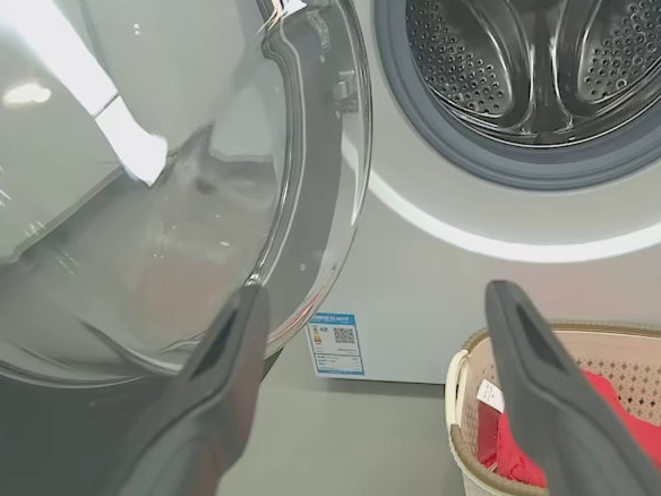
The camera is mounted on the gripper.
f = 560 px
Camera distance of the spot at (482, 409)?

52.2 cm

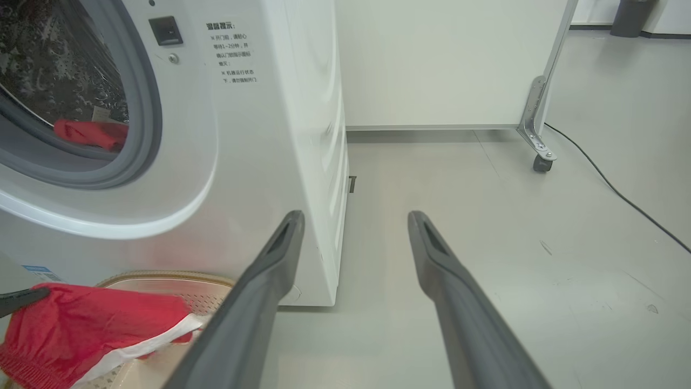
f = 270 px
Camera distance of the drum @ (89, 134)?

34.3 cm

